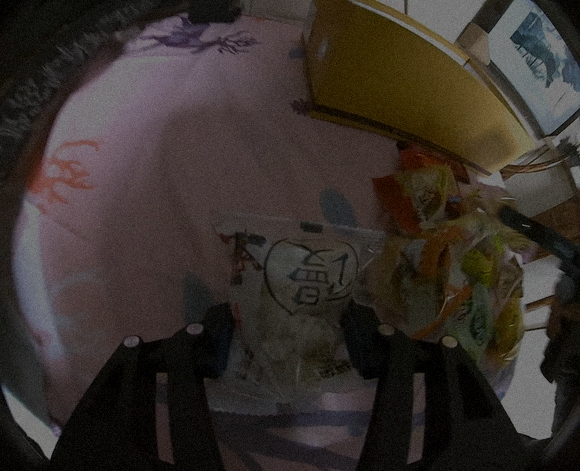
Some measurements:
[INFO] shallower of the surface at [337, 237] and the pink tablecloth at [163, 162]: surface at [337, 237]
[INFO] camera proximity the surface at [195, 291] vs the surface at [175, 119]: surface at [195, 291]
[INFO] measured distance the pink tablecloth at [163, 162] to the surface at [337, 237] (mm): 143
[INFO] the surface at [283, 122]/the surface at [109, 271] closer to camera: surface at [109, 271]
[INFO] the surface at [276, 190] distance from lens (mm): 163
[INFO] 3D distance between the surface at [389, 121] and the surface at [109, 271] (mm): 274
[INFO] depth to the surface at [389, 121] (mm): 188
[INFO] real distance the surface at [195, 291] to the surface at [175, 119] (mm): 152
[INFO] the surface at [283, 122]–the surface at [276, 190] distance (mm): 72
